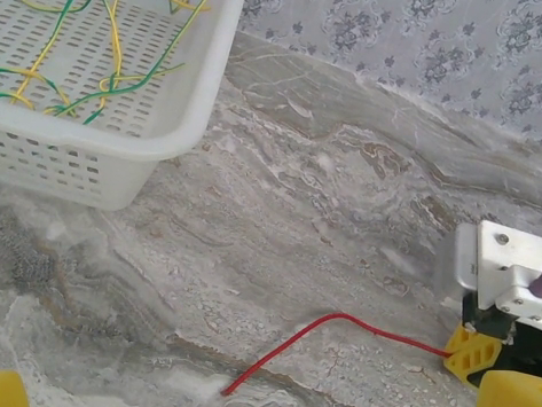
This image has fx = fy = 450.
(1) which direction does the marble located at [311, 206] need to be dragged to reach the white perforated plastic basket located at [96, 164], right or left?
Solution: left
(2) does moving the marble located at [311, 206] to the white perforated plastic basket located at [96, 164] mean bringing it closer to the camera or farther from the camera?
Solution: closer
